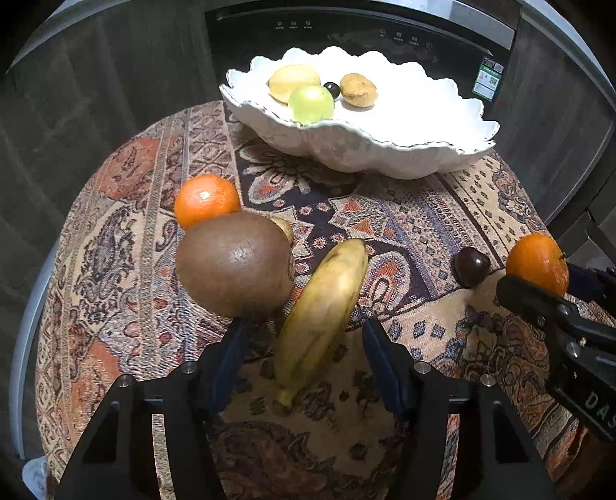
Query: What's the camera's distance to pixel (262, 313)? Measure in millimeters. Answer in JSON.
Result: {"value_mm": 117}
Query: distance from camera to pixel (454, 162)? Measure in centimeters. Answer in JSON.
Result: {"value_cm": 14.1}
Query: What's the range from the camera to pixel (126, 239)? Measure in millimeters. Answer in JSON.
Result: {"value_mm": 162}
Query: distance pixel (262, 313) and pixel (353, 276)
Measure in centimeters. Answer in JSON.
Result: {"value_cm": 5.0}
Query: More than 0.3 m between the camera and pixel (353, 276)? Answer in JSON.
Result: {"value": false}
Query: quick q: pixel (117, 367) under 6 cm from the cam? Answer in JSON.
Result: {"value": false}
